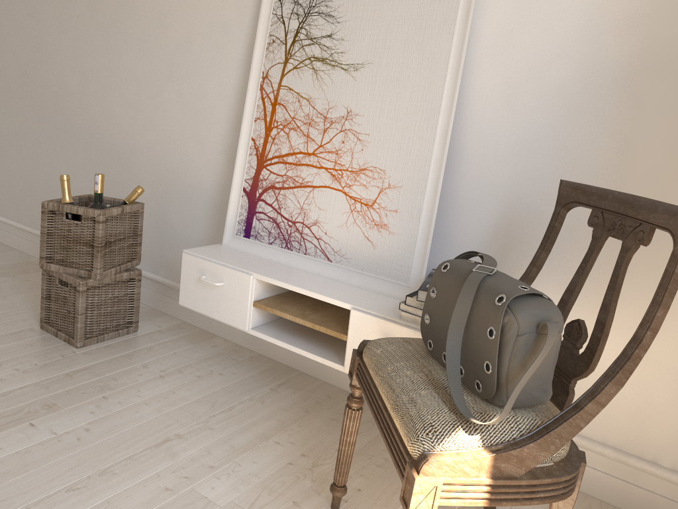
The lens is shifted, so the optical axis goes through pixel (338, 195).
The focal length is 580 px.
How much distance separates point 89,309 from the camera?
7.41 ft

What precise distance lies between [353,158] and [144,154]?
125 cm

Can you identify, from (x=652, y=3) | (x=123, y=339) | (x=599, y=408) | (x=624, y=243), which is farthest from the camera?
(x=123, y=339)

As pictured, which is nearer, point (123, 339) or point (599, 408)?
point (599, 408)

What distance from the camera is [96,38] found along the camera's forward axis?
2901mm

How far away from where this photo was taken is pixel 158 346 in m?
2.33

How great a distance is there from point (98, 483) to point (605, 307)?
1.30 m

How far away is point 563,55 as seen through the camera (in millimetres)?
1650

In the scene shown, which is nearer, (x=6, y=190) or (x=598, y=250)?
(x=598, y=250)

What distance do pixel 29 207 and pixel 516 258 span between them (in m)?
2.81

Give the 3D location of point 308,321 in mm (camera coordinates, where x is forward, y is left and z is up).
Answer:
(1816, 94, -390)

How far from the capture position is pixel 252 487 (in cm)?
154

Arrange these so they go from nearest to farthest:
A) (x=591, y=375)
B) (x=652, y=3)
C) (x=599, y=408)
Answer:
(x=599, y=408) → (x=652, y=3) → (x=591, y=375)

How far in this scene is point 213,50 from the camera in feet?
8.01

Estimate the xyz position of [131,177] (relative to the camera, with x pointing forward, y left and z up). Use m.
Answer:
(2.80, 1.00, 0.08)

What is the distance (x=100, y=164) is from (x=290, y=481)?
6.46 feet

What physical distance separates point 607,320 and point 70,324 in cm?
194

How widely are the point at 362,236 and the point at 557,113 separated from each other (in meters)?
0.70

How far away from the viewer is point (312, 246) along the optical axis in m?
2.02

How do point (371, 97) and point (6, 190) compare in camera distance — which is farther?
point (6, 190)

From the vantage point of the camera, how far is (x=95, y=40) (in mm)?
2909

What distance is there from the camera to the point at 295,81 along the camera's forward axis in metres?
2.10

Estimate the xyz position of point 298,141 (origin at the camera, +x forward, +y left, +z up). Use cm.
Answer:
(208, 14, 19)
